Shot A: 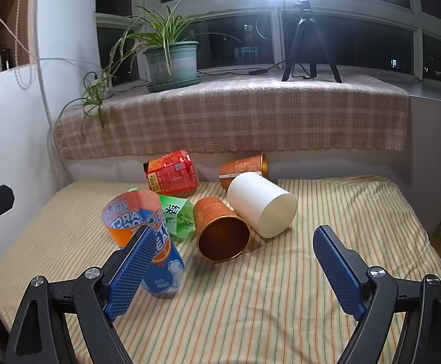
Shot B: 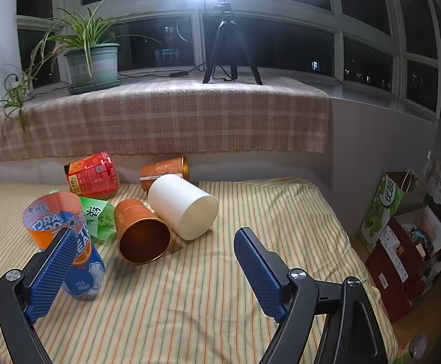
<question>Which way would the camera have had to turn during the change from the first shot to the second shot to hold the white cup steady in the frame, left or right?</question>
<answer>left</answer>
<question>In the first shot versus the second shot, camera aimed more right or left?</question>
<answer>left</answer>
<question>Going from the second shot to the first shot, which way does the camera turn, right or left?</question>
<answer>left</answer>
